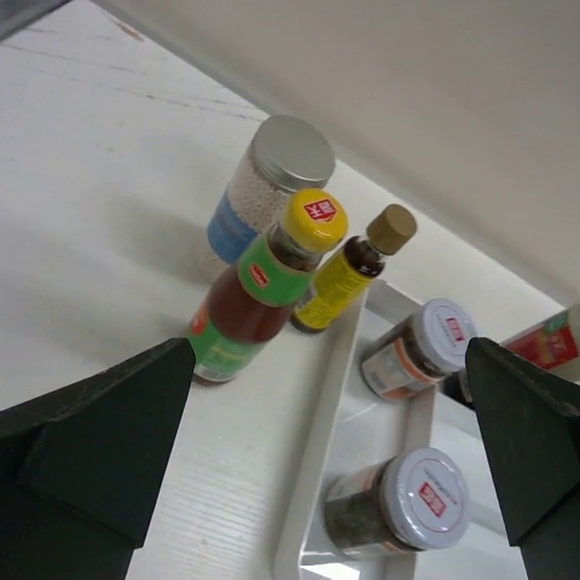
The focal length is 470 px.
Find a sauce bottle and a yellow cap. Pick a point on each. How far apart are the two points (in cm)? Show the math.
Sauce bottle: at (248, 305), depth ≈ 27.2 cm
Yellow cap: at (315, 222), depth ≈ 22.8 cm
Offset across the image ≈ 5.8 cm
Depth offset = 27.2 − 22.8 = 4.4 cm
Straight-line distance = √(offset across the image² + depth offset²) = √(5.8² + 4.4²) = 7.3 cm
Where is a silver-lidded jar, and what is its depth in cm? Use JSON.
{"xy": [288, 157], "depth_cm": 30.4}
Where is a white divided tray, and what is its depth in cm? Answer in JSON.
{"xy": [360, 429], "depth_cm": 40.9}
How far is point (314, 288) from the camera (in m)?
0.39
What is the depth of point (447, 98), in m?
0.54
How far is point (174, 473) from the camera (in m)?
0.32
